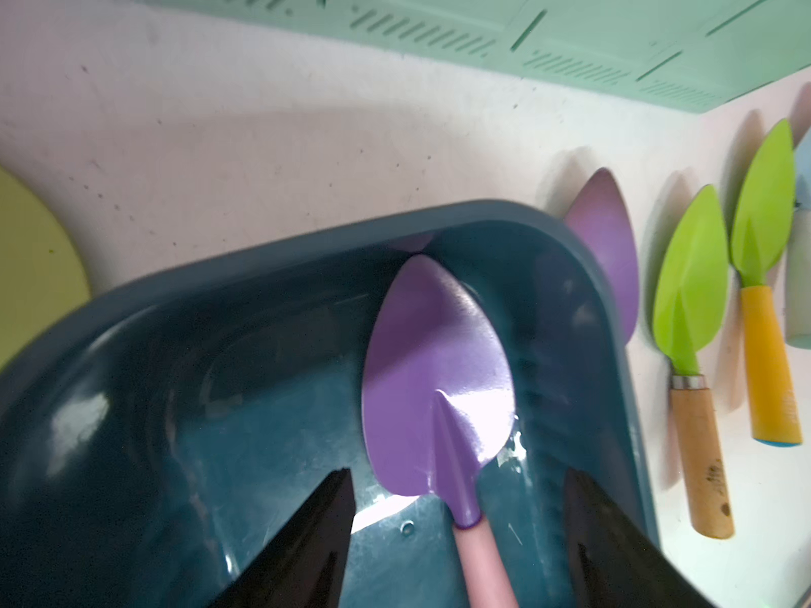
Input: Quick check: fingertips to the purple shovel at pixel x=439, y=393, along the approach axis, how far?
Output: 5.7 centimeters
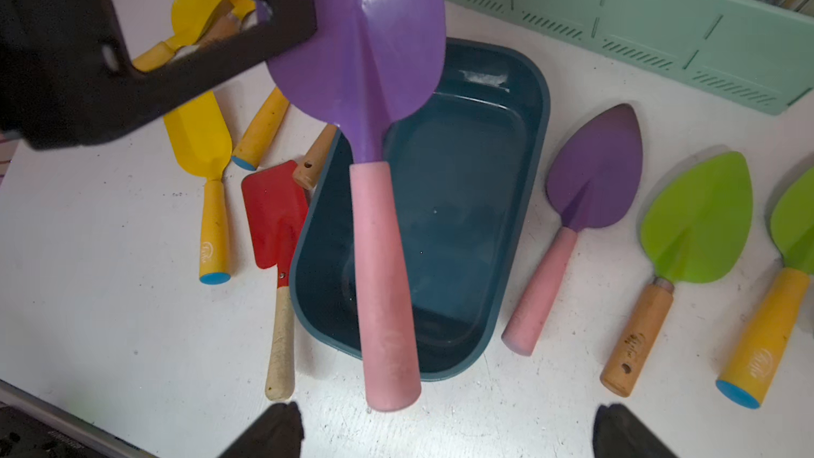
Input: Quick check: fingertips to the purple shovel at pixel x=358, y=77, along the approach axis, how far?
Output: 10.0 centimeters
